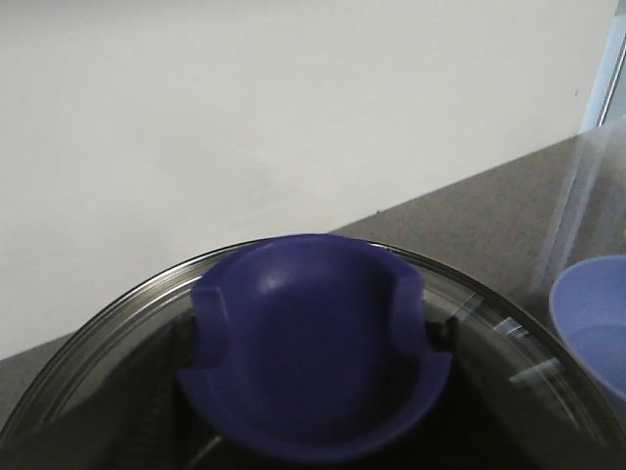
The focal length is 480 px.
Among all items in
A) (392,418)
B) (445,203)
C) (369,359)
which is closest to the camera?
(392,418)

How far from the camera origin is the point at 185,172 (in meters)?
0.386

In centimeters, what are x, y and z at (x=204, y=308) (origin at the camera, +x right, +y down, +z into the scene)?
(-2.5, 2.2, 11.3)

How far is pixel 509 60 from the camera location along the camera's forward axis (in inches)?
20.88

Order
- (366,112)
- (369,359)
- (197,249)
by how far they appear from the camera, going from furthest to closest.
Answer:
(366,112)
(197,249)
(369,359)

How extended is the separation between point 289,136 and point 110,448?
370 millimetres

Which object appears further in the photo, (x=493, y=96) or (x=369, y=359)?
(x=493, y=96)

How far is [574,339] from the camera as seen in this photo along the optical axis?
0.363 metres

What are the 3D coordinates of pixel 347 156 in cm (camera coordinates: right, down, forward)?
(3.3, -5.8, 47.0)

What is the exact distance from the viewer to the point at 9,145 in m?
0.311

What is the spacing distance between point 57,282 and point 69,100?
142mm

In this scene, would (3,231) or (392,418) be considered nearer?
(392,418)

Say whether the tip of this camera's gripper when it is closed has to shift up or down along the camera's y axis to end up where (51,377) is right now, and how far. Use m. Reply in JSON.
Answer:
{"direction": "down", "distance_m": 0.020}

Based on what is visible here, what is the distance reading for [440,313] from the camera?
180 millimetres

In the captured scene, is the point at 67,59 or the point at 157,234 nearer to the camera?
the point at 67,59

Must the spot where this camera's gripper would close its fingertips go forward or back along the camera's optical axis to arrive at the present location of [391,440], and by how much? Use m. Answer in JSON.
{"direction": "back", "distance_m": 0.029}

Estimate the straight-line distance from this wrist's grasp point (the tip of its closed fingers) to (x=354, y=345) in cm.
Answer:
1.1

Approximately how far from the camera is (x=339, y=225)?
0.510 meters

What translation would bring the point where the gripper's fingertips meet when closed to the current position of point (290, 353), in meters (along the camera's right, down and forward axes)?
(-0.005, 0.001, 0.001)

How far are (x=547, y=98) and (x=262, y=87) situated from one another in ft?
1.294

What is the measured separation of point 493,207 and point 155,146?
1.193ft

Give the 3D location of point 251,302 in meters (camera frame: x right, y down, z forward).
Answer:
(-0.016, 0.022, 0.121)

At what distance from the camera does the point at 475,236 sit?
0.494 meters

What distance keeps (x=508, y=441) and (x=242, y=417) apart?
5.0 cm

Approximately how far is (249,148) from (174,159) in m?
0.064

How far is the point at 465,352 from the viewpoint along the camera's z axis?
95 mm

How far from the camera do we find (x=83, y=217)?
358mm
